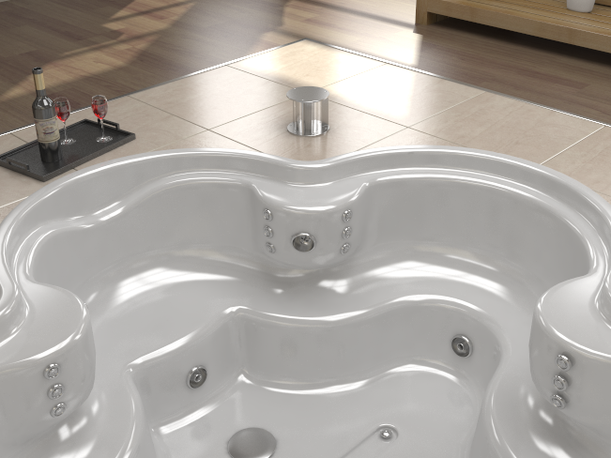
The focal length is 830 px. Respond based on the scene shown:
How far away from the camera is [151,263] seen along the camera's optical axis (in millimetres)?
2802

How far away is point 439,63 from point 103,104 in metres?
1.49

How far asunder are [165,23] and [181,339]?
2086 mm

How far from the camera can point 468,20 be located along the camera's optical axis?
3.84 metres

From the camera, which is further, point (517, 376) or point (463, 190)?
point (463, 190)

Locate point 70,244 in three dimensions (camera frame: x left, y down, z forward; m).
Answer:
(0.72, 0.05, 2.55)

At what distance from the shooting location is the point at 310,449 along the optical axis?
248 cm

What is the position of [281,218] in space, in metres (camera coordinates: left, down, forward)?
(0.08, -0.03, 2.56)

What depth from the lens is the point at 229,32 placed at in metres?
3.96

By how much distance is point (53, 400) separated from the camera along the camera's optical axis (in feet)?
6.55

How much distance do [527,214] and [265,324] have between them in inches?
35.3

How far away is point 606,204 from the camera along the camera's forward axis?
7.83 ft

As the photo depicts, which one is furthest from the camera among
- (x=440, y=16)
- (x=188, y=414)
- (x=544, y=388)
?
(x=440, y=16)

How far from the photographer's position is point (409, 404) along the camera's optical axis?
2.64 metres

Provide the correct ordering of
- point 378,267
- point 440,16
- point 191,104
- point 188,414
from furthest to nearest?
point 440,16 > point 191,104 > point 378,267 > point 188,414

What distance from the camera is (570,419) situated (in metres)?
2.13

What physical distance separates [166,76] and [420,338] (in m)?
1.53

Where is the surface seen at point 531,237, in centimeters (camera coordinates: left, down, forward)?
(-71, 3, 263)

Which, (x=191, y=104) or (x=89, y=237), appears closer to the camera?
(x=89, y=237)

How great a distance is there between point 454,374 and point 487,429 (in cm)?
53

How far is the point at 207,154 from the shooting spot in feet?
8.95

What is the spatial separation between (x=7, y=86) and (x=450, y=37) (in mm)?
1978

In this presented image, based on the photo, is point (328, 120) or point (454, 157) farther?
point (328, 120)
